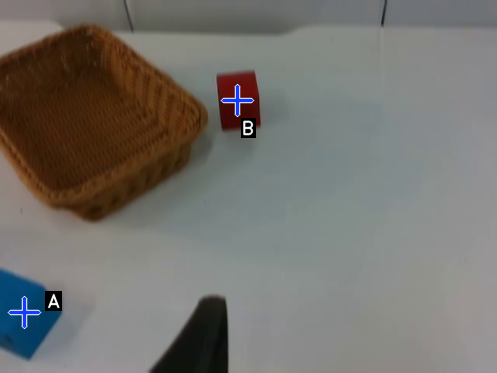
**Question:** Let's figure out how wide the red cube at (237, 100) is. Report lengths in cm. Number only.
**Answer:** 4.9

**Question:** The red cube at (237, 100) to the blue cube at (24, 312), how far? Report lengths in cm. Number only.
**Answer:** 31.3

